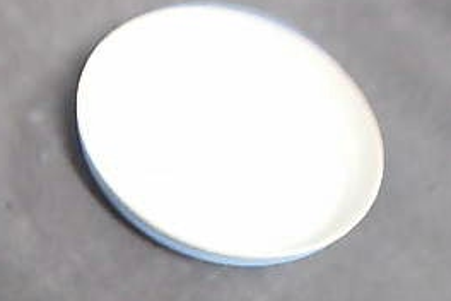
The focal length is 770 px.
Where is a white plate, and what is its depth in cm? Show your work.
Position in the image: (229, 137)
Endpoints: (79, 134), (380, 134)
Apparent span = 380 - 79 = 301 px
Real span ~ 20.5 cm
Depth = focal length * real span / apparent span = 770 * 20.5 / 301 = 52.4 cm
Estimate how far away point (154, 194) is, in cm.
48.5
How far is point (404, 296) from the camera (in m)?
0.495
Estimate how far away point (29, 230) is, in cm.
47.0
